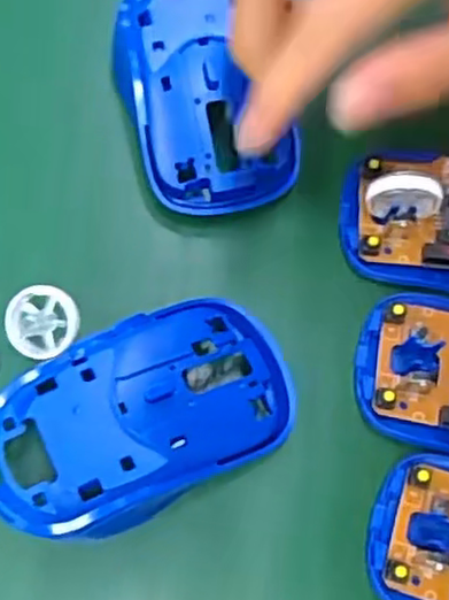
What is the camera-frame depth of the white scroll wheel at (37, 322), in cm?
27.9
